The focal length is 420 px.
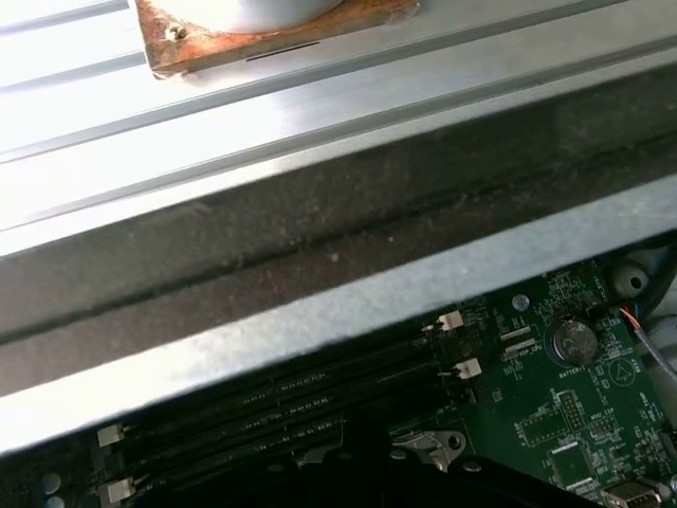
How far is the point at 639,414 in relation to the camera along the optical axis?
0.186 meters

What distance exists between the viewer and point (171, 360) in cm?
4.1

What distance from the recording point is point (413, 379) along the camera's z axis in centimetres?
18.2

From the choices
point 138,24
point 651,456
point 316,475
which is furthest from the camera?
point 138,24

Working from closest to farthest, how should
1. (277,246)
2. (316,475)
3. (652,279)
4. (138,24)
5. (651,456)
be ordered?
(277,246) < (316,475) < (651,456) < (652,279) < (138,24)

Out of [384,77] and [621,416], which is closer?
[621,416]

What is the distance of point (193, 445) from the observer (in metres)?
0.175

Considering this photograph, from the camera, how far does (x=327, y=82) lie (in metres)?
0.239

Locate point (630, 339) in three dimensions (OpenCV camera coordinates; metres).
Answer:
(0.137, 0.037, 0.193)

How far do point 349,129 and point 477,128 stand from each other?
19.5 cm

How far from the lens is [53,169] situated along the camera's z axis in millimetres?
224

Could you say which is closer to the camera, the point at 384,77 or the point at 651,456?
the point at 651,456

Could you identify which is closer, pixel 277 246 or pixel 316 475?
pixel 277 246

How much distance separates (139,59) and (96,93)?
0.031 m

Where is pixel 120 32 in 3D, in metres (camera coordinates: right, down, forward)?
(-0.129, -0.134, 0.244)

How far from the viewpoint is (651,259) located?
21.9 centimetres

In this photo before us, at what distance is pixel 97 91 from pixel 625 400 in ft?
1.029

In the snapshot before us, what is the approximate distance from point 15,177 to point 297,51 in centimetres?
17.0

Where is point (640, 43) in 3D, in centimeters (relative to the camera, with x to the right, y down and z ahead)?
(18.4, -13.1, 25.2)

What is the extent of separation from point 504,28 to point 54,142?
26.8 cm

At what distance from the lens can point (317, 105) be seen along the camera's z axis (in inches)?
9.25

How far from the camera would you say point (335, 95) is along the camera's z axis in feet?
0.776

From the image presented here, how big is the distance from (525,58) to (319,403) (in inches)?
8.89
